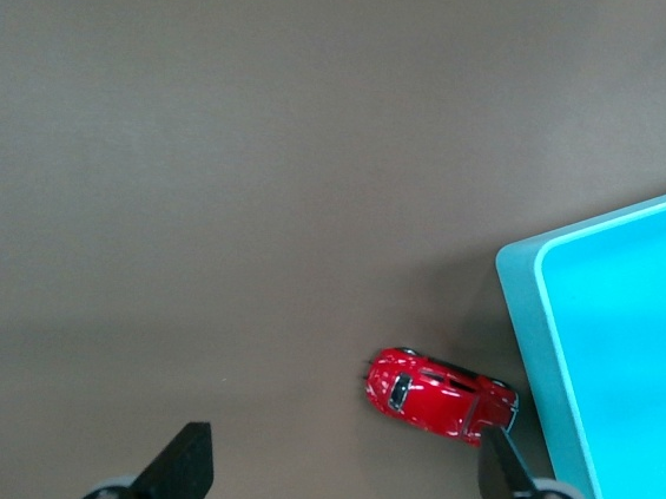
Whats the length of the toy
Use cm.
10.8 cm
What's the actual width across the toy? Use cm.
4.8 cm
